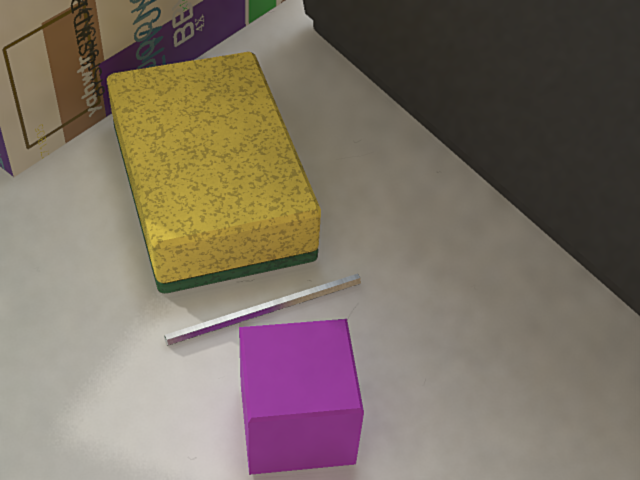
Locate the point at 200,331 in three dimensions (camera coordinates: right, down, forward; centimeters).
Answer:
(-4.5, 3.5, 38.0)

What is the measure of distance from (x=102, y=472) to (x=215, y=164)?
12.7cm

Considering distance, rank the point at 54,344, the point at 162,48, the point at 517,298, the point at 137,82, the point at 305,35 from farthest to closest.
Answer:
the point at 305,35, the point at 162,48, the point at 137,82, the point at 517,298, the point at 54,344

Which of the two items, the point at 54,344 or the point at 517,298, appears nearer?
the point at 54,344

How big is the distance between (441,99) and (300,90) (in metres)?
0.077

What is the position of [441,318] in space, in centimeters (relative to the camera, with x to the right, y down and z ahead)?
(4.8, 3.1, 39.4)

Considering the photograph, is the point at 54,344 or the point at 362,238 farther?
the point at 362,238

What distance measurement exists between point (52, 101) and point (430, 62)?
160 mm

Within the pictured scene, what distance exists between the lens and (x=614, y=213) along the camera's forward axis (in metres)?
0.368

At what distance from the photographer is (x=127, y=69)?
45.1 centimetres

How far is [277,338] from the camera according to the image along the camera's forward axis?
0.339m

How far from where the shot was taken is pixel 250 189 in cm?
39.2

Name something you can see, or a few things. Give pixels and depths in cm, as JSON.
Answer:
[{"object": "sponge", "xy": [212, 172], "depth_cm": 39.7}, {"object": "cube", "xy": [299, 396], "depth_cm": 32.4}]

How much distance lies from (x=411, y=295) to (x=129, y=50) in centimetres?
16.7

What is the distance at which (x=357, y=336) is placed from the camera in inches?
15.21

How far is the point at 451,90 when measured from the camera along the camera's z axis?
418mm

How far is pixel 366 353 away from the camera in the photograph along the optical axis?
381mm

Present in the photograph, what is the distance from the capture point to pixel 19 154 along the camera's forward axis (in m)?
0.426
